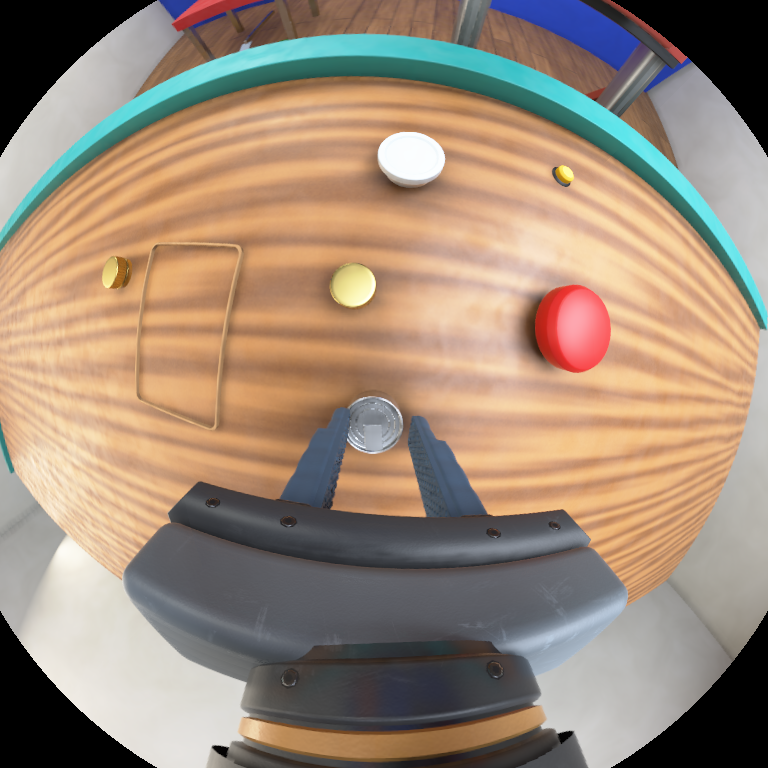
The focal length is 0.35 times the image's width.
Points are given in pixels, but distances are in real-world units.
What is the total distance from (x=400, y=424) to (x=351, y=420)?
39 millimetres

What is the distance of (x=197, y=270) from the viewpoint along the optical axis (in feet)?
0.651

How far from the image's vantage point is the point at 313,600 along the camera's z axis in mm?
40

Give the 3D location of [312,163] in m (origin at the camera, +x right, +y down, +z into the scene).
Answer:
(-0.065, -0.200, 0.180)

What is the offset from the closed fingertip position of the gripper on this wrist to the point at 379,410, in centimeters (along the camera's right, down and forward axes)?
(0.0, -1.2, 0.1)

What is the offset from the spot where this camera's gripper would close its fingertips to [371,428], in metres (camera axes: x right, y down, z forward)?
(-0.006, 0.002, 0.002)

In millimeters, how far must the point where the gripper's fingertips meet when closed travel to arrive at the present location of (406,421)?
35

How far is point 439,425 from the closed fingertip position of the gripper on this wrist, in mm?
59

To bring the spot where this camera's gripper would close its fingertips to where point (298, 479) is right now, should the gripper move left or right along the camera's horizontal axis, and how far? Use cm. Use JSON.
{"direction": "left", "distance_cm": 3.1}

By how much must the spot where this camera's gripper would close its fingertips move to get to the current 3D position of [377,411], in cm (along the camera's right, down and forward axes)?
(-0.2, -1.2, 0.2)

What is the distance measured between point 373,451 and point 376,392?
4.8 centimetres

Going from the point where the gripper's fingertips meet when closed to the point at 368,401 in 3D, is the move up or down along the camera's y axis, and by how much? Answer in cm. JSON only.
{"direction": "up", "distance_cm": 1.9}

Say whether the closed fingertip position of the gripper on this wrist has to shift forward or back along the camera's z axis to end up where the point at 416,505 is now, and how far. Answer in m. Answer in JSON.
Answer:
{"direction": "forward", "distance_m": 0.045}

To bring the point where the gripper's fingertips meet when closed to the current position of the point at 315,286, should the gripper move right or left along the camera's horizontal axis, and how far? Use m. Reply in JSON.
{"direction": "left", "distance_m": 0.053}

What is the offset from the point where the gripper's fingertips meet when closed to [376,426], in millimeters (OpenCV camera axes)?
(-2, 0, 2)

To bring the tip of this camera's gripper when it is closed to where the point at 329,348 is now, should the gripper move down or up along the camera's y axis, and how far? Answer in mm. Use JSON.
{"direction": "up", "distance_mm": 62}

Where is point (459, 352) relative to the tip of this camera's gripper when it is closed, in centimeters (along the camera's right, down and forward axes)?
(6.7, -5.9, 1.3)

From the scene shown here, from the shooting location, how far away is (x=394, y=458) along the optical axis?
0.239m

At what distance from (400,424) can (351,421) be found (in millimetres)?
39

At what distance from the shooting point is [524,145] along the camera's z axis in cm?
17.2
